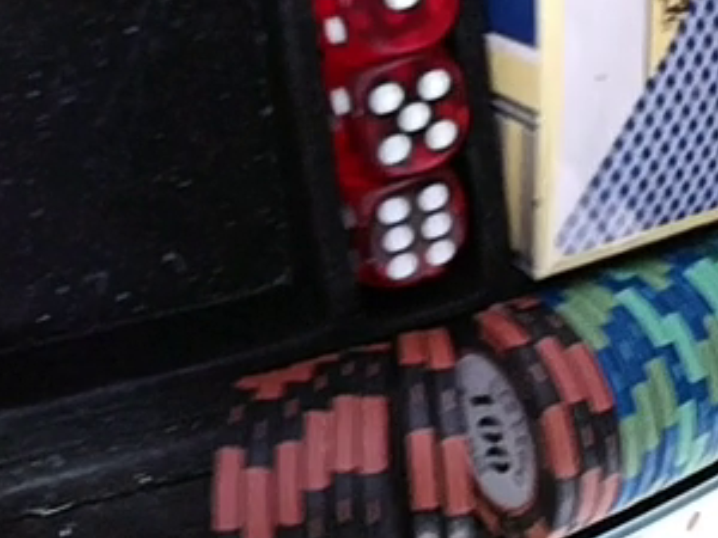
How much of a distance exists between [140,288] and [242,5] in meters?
0.042

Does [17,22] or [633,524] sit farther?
[633,524]

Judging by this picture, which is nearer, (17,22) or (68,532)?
(17,22)

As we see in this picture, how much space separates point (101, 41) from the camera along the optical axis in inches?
3.88

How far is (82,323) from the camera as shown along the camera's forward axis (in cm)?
11.3

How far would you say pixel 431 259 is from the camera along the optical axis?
0.113 m

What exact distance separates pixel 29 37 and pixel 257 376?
0.179ft

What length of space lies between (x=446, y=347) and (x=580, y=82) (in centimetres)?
4.1

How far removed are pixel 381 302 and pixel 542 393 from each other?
26mm

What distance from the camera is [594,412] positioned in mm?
110

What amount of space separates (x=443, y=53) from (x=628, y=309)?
1.88 inches

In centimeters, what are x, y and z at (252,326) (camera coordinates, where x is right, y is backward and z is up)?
(-1.5, -11.5, -0.8)

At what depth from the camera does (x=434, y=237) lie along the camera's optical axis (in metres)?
0.111

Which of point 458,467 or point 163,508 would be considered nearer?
point 458,467

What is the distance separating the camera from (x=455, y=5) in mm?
101

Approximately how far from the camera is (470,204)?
0.118 meters

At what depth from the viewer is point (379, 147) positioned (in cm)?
10.3

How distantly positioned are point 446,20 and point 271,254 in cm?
4.3

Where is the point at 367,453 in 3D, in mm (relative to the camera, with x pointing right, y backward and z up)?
(1, -103, -23)

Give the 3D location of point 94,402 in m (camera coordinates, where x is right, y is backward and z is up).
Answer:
(-0.035, -0.103, -0.018)

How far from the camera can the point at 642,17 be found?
10.4 centimetres
